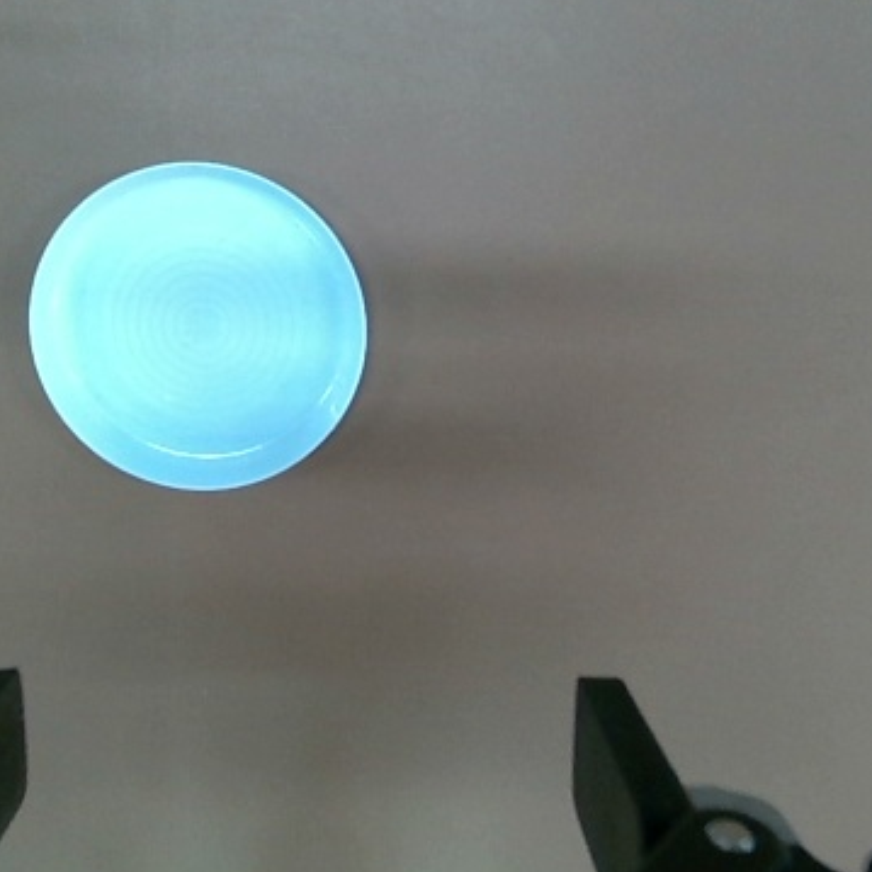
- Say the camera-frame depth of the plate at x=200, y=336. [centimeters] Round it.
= 53
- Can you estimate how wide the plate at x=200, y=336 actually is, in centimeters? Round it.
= 19
